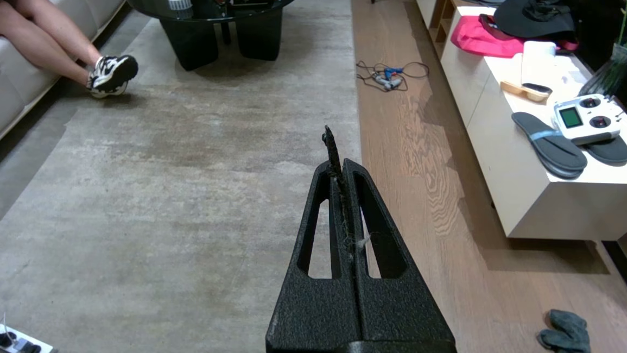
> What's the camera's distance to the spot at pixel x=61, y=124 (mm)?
Roughly 1724 millimetres.
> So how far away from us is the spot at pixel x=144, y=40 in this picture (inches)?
The depth is 89.9 inches.
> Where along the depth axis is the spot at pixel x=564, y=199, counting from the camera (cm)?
About 104.6 centimetres.
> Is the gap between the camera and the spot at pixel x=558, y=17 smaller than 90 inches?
yes
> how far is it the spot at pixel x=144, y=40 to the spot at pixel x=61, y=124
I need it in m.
Just about 0.850 metres.
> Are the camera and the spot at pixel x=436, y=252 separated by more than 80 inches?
no
